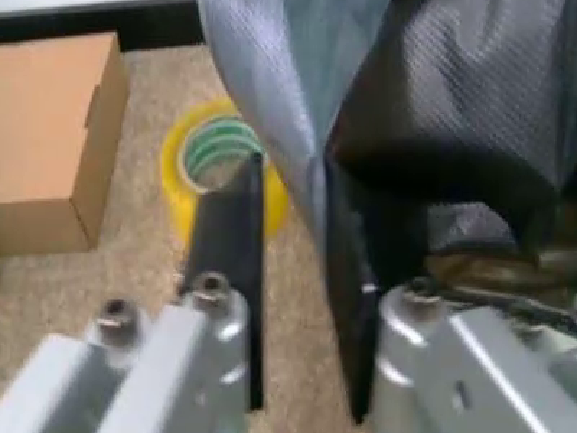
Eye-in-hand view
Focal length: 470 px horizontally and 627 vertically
**What's the length of the vector from pixel x=156, y=299 to the tape roll at pixel x=214, y=158? Measure in inches.**
4.9 inches

**What is the depth value of pixel x=100, y=178? Measure in inches.**
17.7 inches

**How far are pixel x=20, y=220 and pixel x=100, y=178 from each other? Measure in inches.**
3.1 inches

**In terms of distance to the camera, which is greater: pixel x=74, y=22 or pixel x=20, y=220?**
pixel x=74, y=22

**Does pixel x=155, y=58 or the tape roll at pixel x=214, y=158 sit farther from the camera?**
pixel x=155, y=58

**Judge whether pixel x=156, y=299 lies more than 20 inches away from the camera.**
no

**How far are pixel x=155, y=58 and pixel x=93, y=85 from each other? Measure in inches.**
5.1 inches

